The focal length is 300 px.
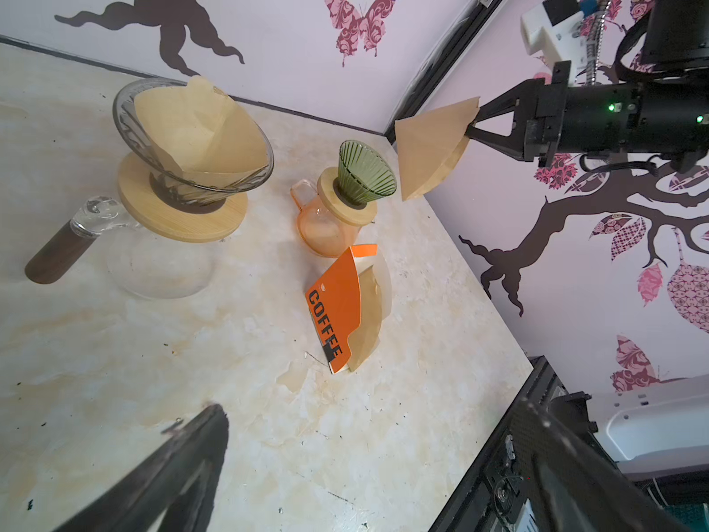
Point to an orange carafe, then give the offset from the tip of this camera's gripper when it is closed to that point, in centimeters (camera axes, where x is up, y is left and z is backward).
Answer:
[325, 230], offset (9.9, 4.8, -36.1)

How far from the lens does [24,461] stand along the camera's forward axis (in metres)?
0.23

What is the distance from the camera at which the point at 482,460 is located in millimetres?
458

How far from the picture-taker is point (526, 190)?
70.1cm

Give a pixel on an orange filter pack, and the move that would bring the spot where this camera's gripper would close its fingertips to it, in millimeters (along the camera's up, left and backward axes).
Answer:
(335,308), offset (-3, 28, -290)

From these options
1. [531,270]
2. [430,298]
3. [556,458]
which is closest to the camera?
[556,458]

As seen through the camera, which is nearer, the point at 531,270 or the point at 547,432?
the point at 547,432

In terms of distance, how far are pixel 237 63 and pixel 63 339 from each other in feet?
1.71

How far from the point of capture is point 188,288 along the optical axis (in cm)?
35.0

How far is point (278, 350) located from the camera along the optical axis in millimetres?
372

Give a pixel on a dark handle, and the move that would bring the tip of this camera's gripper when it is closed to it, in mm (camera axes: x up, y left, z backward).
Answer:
(58, 258), offset (53, 237, -149)

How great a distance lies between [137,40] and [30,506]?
557 millimetres

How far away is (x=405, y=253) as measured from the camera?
62.7cm

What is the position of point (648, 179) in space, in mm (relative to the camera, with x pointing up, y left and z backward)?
(158, -576, -544)

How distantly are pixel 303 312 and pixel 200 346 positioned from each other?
132 mm

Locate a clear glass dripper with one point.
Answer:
[127, 115]

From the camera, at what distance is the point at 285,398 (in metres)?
0.35

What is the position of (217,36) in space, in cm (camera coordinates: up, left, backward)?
(37.9, 24.1, -51.8)

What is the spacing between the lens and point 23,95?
35.7 cm

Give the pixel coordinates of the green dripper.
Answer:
(364, 172)

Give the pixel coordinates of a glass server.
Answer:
[159, 267]

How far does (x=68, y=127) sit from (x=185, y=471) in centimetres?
46.3

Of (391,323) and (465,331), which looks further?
(465,331)
